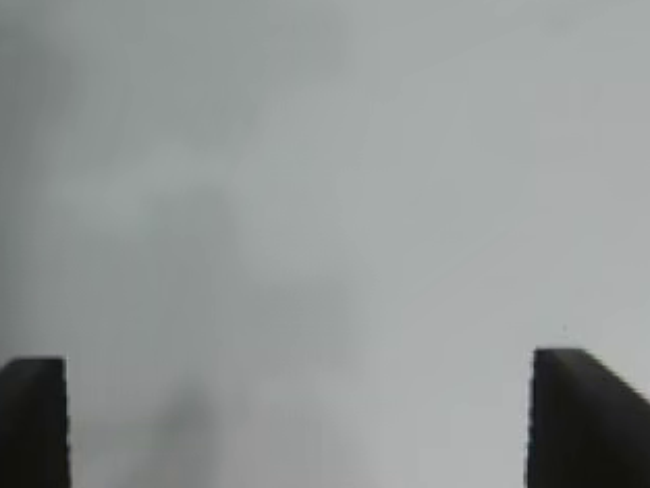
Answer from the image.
Q: Distance of the spot at pixel 241,293 from the lens? Reply in plain English.
A: That's 31.1cm.
Q: I'd like to know the distance between the spot at pixel 435,38 and the spot at pixel 171,372. Reply in plain English.
A: I'd say 13.0cm.
Q: how far between the spot at pixel 210,219 and the spot at pixel 241,293
Reply in plain English.
A: Around 2.5cm.
